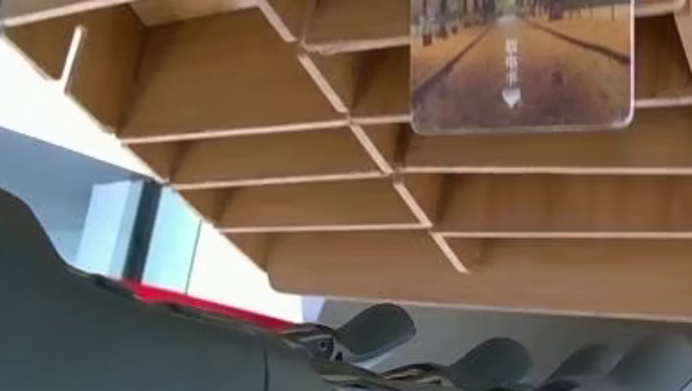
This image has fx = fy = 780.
**Question:** Along the viewing direction, how far away is the tree-avenue room key? Answer in cm. Format: JSON
**Answer:** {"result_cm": 18.0}

